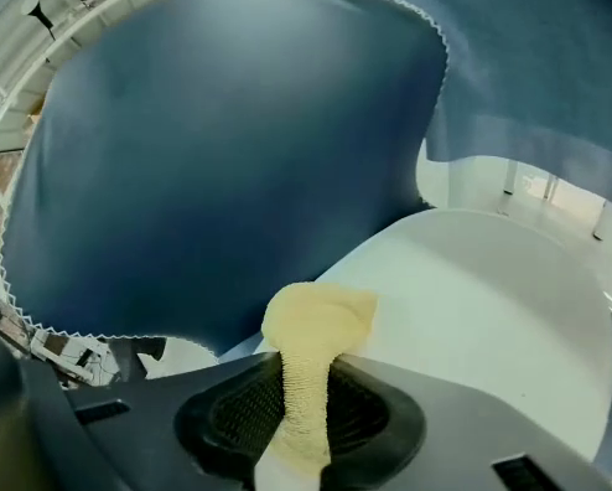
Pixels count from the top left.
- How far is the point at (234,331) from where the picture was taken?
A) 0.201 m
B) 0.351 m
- A
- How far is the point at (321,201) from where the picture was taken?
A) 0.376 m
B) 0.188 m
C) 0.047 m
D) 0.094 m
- B
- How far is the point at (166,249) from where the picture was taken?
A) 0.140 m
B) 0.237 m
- A
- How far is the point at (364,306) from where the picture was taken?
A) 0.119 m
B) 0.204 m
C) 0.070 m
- A
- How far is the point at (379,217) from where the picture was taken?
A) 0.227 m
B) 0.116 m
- A
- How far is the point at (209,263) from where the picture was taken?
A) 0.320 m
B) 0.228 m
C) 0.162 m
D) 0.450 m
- C
